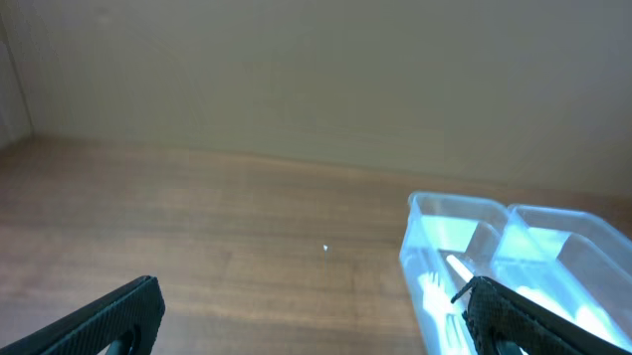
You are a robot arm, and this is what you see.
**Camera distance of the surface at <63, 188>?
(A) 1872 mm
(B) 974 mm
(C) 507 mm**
(C) 507 mm

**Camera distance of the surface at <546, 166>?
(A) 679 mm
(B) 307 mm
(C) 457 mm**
(A) 679 mm

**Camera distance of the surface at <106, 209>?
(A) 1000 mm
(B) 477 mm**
(B) 477 mm

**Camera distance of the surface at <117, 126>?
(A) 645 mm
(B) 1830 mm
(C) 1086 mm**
(A) 645 mm

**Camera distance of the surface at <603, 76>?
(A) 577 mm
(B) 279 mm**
(A) 577 mm

